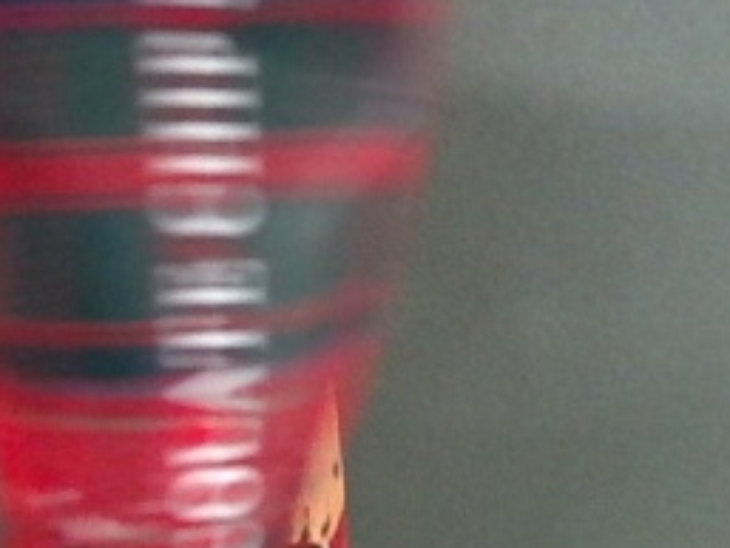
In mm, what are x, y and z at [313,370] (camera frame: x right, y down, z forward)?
(-7, 13, 147)

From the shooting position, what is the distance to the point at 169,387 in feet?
0.38

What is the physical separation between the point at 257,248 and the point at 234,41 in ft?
0.07

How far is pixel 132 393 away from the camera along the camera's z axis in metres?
0.11

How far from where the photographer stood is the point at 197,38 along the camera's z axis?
11.6 centimetres

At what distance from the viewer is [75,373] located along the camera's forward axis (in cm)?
11.4

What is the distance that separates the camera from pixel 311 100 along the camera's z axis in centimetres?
12.9

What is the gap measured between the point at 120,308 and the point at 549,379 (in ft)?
0.32

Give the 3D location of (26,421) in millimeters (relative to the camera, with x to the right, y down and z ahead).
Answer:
(-36, 16, 115)

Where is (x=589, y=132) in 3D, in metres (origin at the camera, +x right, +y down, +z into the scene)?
(0.035, -0.023, 0.178)

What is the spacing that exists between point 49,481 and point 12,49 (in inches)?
1.78

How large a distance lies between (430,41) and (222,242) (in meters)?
0.06

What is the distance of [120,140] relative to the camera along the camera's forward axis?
0.371ft

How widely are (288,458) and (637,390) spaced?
8.7cm

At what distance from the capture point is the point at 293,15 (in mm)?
124

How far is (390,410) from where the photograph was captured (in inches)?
7.37

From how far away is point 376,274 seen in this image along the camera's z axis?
0.18 meters

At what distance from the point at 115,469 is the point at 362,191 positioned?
0.209 feet
